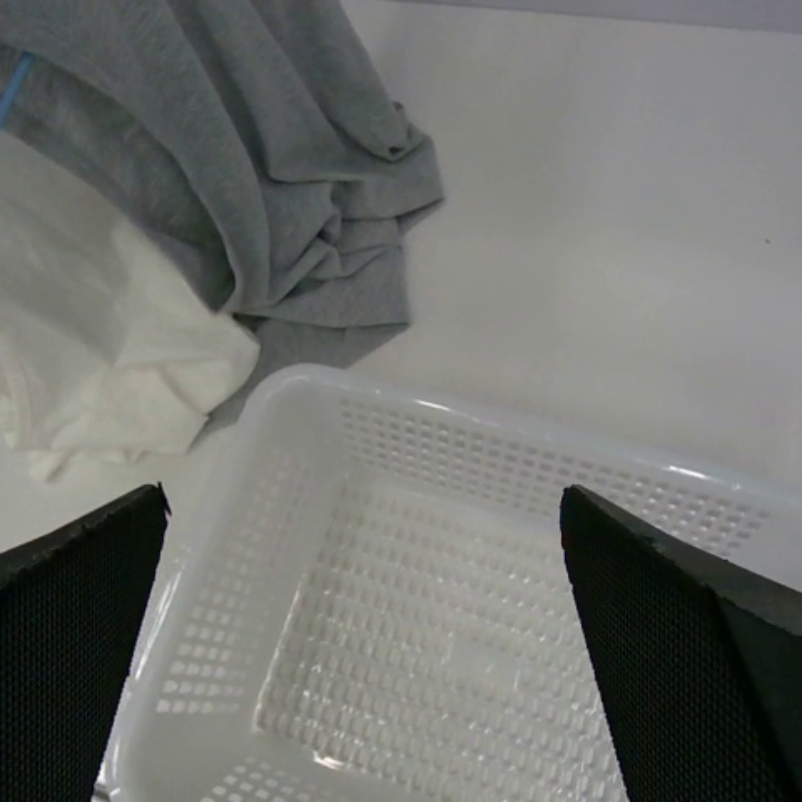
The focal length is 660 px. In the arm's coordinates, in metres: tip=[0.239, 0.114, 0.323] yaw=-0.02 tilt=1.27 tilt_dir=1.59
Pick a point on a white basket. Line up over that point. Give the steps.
White basket: pixel (368, 635)
Going straight down, the gripper lands at: (432, 617)
Error right in the picture: about -0.044 m
Error up in the picture: about -0.011 m
Picture right, in the arm's axes = (cos(yaw), sin(yaw)) = (cos(-0.02), sin(-0.02)) = (1.000, -0.020)
Picture up, in the arm's axes = (-sin(yaw), cos(yaw)) = (0.020, 1.000)
Move = error right * picture right + error up * picture up = -0.044 * (1.000, -0.020) + (-0.011) * (0.020, 1.000) = (-0.044, -0.010) m
Goal = tip + move = (0.239, 0.114) + (-0.044, -0.010) = (0.195, 0.104) m
Length of the move = sqrt((-0.044)^2 + (-0.010)^2) = 0.045 m
Already lined up (within 0.02 m)? 0.045 >= 0.02, so no
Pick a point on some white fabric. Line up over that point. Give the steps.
White fabric: pixel (49, 313)
Going straight down, the gripper lands at: (432, 617)
Error right in the picture: about -0.224 m
Error up in the picture: about 0.172 m
Picture right, in the arm's axes = (cos(yaw), sin(yaw)) = (cos(-0.02), sin(-0.02)) = (1.000, -0.020)
Picture up, in the arm's axes = (-sin(yaw), cos(yaw)) = (0.020, 1.000)
Move = error right * picture right + error up * picture up = -0.224 * (1.000, -0.020) + 0.172 * (0.020, 1.000) = (-0.221, 0.176) m
Goal = tip + move = (0.239, 0.114) + (-0.221, 0.176) = (0.018, 0.290) m
Length of the move = sqrt((-0.221)^2 + 0.176^2) = 0.283 m
Already lined up (within 0.02 m)? 0.283 >= 0.02, so no
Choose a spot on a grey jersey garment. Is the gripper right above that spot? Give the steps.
Grey jersey garment: pixel (234, 124)
Going straight down, the gripper lands at: (432, 617)
Error right in the picture: about -0.107 m
Error up in the picture: about 0.287 m
Picture right, in the arm's axes = (cos(yaw), sin(yaw)) = (cos(-0.02), sin(-0.02)) = (1.000, -0.020)
Picture up, in the arm's axes = (-sin(yaw), cos(yaw)) = (0.020, 1.000)
Move = error right * picture right + error up * picture up = -0.107 * (1.000, -0.020) + 0.287 * (0.020, 1.000) = (-0.101, 0.289) m
Goal = tip + move = (0.239, 0.114) + (-0.101, 0.289) = (0.138, 0.403) m
Length of the move = sqrt((-0.101)^2 + 0.289^2) = 0.306 m
Lined up (within 0.02 m)? 0.306 >= 0.02, so no
